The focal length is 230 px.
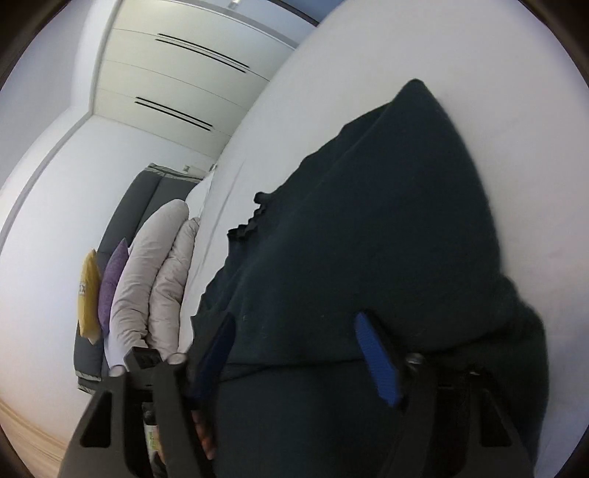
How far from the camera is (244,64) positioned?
1533 mm

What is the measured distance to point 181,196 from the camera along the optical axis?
5.732 ft

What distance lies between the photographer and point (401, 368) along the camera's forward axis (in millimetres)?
70

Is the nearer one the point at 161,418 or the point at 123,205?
the point at 161,418

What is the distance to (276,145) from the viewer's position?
0.383 metres

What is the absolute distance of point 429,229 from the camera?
0.093m

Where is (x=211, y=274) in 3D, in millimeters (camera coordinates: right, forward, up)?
(-184, 485, -43)

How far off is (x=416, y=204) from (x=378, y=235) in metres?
0.026

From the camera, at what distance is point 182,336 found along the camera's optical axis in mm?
636

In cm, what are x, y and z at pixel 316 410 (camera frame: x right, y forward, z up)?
(1.3, 11.5, -9.3)

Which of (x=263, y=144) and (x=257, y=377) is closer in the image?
(x=257, y=377)

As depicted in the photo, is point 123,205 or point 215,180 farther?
point 123,205

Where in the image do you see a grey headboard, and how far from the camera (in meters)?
(124, 221), 1.377 meters

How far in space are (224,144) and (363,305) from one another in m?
2.669

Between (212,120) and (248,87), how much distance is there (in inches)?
21.56

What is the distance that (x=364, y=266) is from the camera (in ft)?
0.385

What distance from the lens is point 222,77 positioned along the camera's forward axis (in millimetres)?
1617

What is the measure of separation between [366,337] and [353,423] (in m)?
0.052
